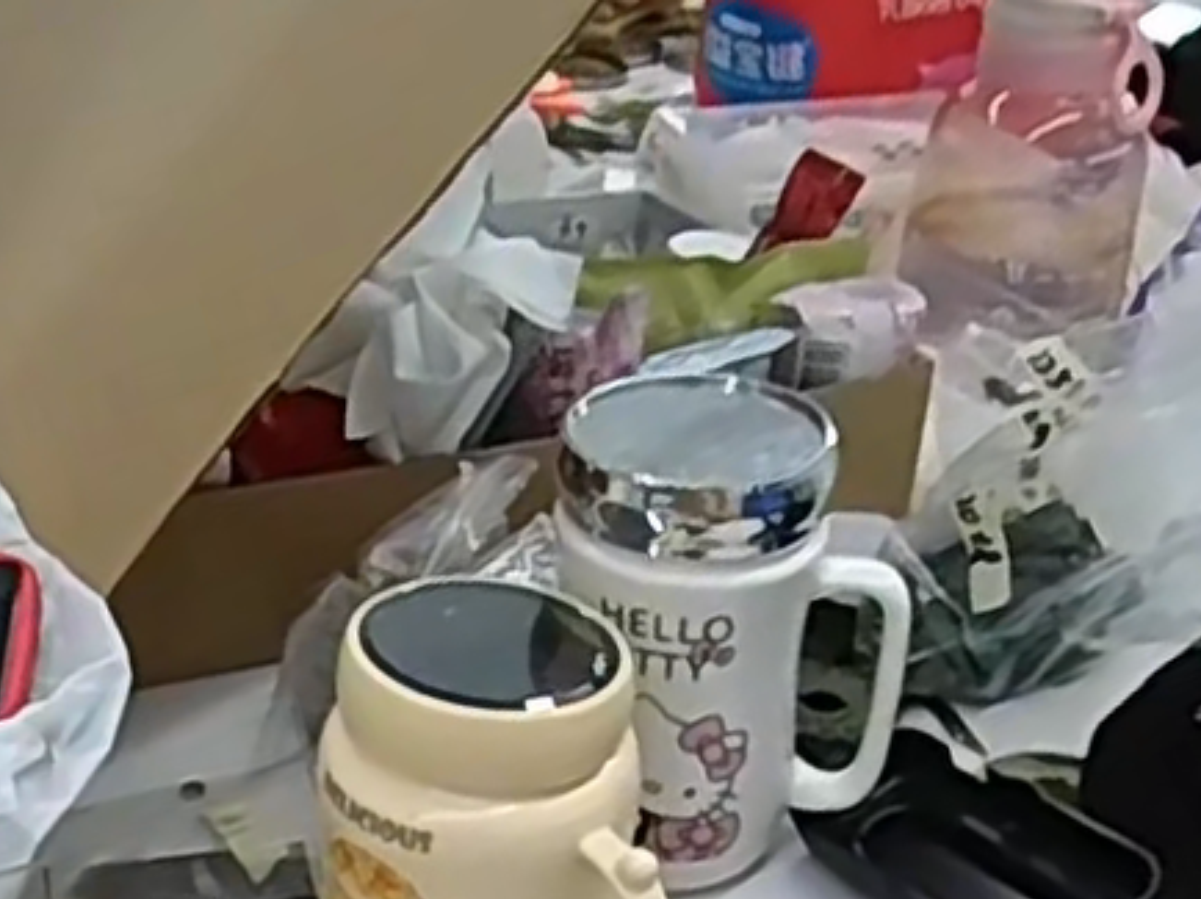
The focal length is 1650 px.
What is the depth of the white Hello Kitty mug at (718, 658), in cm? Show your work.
Edges: (590, 389), (748, 872)
Real size ≈ 14.9 cm
Size in the image = √((748 - 590)² + (872 - 389)²) = 508 px
Depth = focal length × real size / size in the image = 1650 × 14.9 / 508 = 48.4 cm
